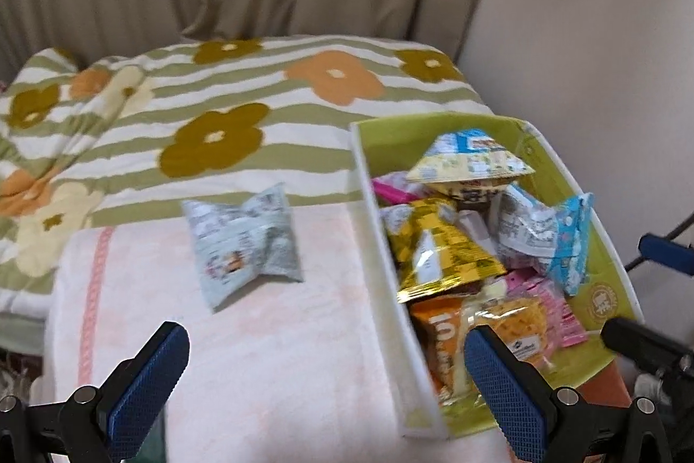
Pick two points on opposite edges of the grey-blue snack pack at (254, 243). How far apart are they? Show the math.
True size: about 11.2 cm
Opposite edges: (195, 257), (294, 234)
Apparent size = sqrt((294 - 195)^2 + (257 - 234)^2) = 102 px
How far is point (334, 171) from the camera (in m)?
0.678
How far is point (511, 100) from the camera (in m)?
1.026
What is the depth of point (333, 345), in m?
0.327
